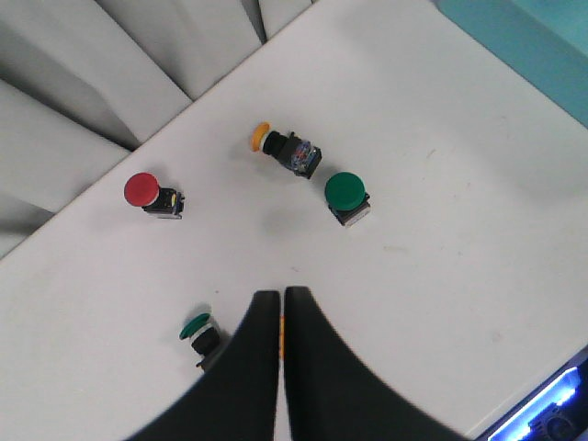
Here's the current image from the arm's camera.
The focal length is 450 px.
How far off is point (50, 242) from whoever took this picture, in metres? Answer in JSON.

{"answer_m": 0.576}

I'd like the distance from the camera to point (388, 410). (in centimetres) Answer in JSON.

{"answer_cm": 6.6}

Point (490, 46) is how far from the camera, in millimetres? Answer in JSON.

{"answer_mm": 505}

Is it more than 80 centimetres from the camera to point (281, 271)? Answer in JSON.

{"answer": false}

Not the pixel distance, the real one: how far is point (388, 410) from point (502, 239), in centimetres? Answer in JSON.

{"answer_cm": 43.5}

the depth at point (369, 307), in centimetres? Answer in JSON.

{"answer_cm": 46.7}

